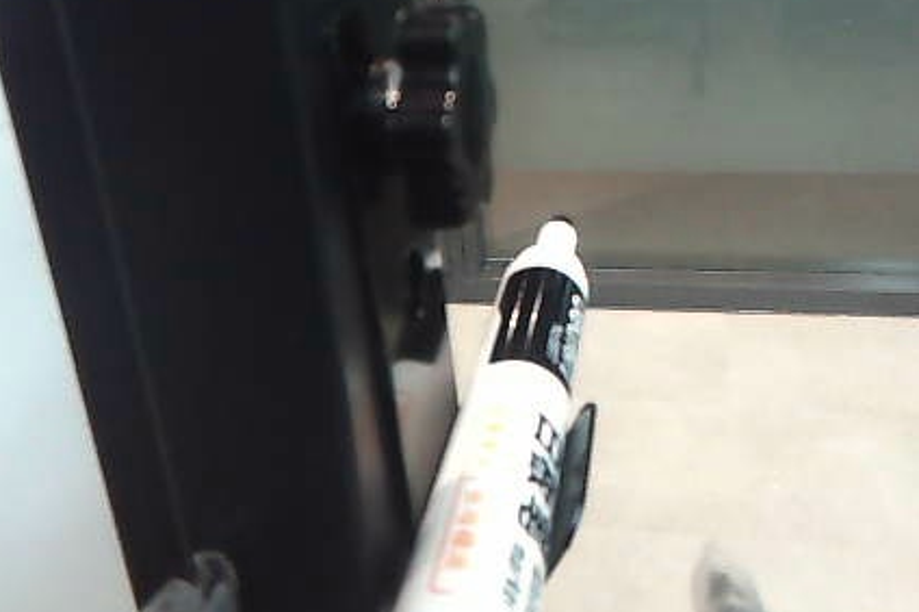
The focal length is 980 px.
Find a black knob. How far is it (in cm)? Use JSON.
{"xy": [430, 92], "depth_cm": 8.6}
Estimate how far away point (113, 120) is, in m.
0.08
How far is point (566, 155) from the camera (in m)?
1.79
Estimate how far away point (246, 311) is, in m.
0.09
